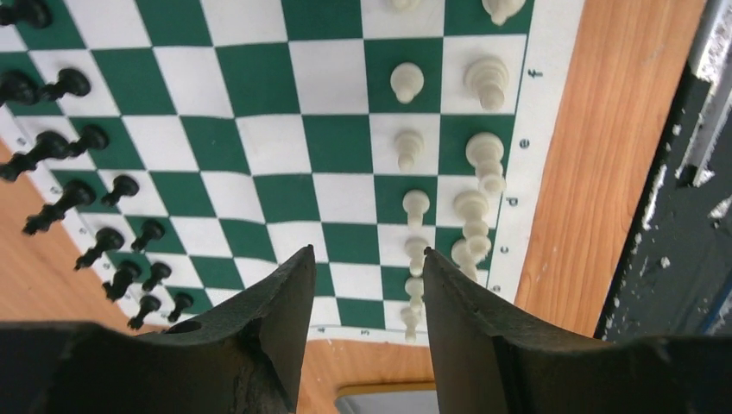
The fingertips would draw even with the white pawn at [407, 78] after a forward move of 8.0 cm.
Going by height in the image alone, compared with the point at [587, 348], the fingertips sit higher.
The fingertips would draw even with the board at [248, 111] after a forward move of 9.0 cm.
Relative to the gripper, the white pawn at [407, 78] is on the right.
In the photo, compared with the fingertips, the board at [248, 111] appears higher.
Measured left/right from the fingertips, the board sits 6.7 cm to the left.
